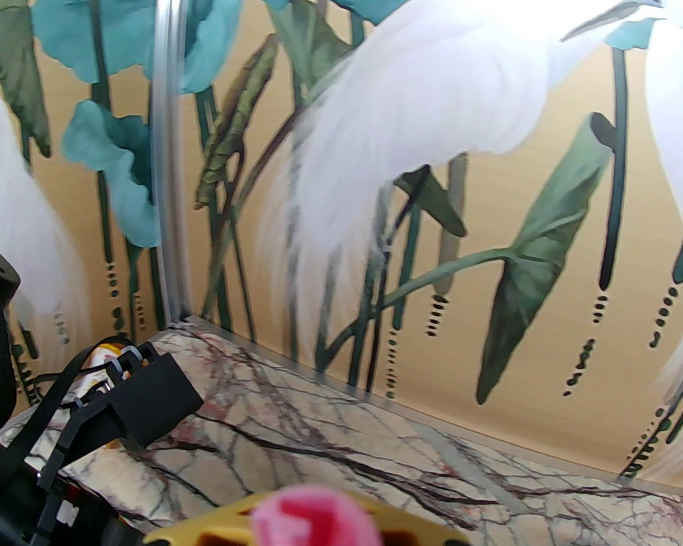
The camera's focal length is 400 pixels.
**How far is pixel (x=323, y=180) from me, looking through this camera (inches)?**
18.4 in

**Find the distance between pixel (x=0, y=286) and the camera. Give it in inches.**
4.1 in

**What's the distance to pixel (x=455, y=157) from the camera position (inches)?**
15.2 in

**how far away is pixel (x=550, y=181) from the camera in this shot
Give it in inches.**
13.6 in

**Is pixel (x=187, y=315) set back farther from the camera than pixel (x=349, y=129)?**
yes

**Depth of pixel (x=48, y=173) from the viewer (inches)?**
16.0 in

